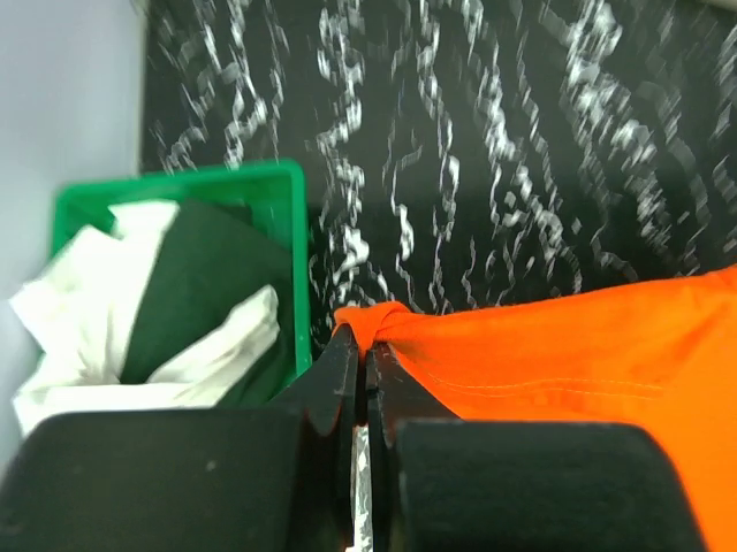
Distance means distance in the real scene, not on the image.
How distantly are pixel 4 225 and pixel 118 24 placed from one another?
1.012 feet

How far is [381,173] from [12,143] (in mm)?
333

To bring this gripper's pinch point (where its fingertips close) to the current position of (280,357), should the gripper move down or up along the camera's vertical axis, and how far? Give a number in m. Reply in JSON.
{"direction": "down", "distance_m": 0.050}

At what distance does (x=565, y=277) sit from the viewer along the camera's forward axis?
0.431m

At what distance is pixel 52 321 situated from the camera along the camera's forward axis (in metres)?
0.381

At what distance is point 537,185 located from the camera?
1.482 ft

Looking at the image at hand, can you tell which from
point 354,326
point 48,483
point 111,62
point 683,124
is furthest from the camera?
point 111,62

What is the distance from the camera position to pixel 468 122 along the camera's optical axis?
0.472 metres

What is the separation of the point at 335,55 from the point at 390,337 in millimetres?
458

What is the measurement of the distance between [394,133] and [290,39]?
0.563ft

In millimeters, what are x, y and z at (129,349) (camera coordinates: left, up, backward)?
(213, -61, -395)

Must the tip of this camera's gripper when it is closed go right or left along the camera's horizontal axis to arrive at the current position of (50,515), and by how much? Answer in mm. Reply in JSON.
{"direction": "left", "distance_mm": 20}

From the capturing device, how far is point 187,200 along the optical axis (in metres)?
0.423

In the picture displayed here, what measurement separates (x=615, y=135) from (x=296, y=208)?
0.332 metres

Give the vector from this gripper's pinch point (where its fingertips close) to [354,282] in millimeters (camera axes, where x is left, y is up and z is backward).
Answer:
(14, 17, -300)

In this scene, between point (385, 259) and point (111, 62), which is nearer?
point (385, 259)

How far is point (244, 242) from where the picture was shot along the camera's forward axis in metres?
0.421

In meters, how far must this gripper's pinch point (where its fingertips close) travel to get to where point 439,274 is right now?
0.303

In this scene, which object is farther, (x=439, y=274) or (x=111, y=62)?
(x=111, y=62)

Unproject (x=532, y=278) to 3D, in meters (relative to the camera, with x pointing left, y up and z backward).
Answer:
(-0.157, 0.001, -0.434)

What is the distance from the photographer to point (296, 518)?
1.67 inches

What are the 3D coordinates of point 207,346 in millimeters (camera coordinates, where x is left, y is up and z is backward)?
(142, -58, -391)

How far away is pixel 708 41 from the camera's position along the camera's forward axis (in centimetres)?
46.6

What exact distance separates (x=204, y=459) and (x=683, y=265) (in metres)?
0.499

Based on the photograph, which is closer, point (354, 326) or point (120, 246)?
point (354, 326)

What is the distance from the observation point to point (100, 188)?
1.421ft

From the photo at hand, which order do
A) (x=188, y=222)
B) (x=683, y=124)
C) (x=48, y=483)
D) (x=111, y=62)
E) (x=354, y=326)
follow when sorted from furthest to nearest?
(x=111, y=62) > (x=683, y=124) > (x=188, y=222) > (x=354, y=326) > (x=48, y=483)
